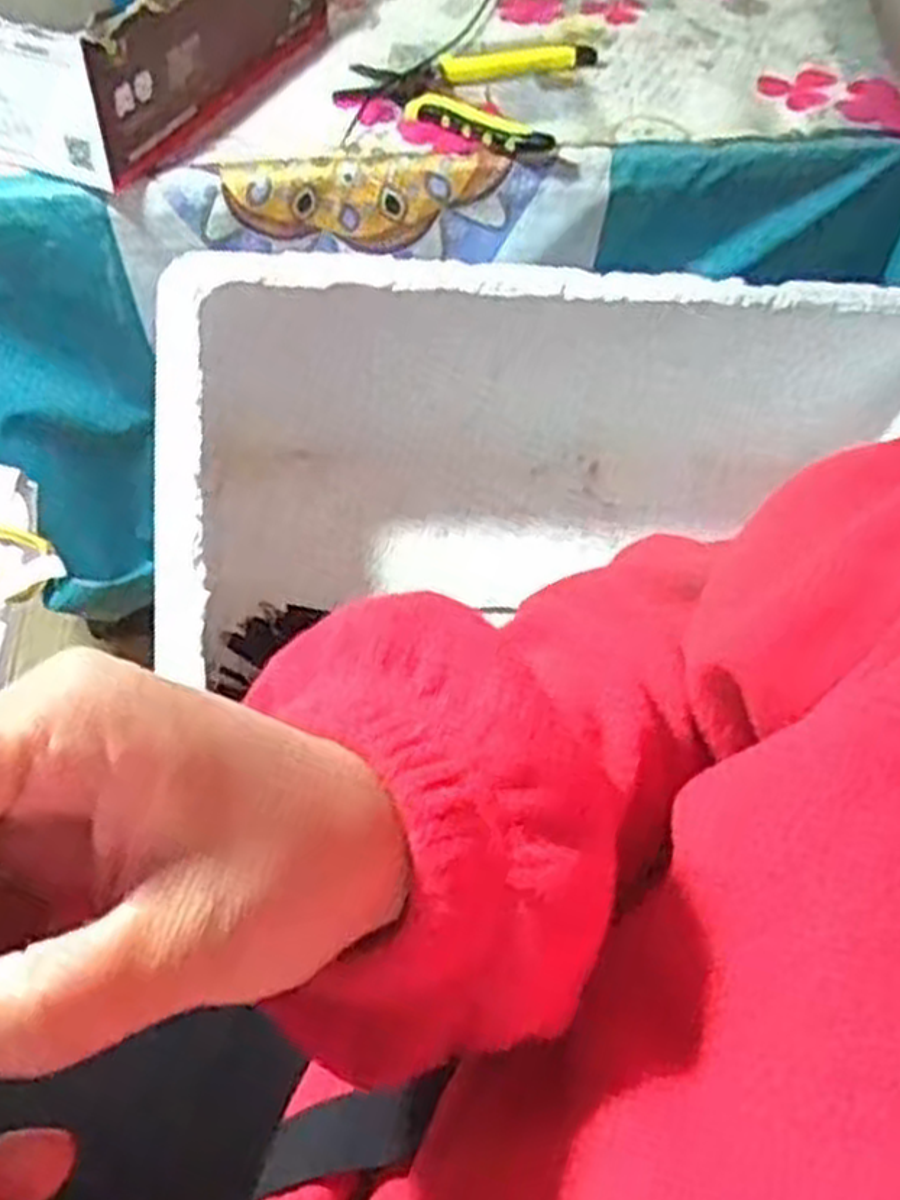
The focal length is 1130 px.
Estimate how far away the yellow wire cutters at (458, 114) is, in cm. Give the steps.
Endpoints: (335, 93), (575, 78)
Physical size ≈ 15.8 cm
Size in pixels = sqrt((575 - 335)^2 + (93 - 78)^2) = 240 px
Depth = focal length * physical size / size in pixels = 1130 * 15.8 / 240 = 74.4 cm
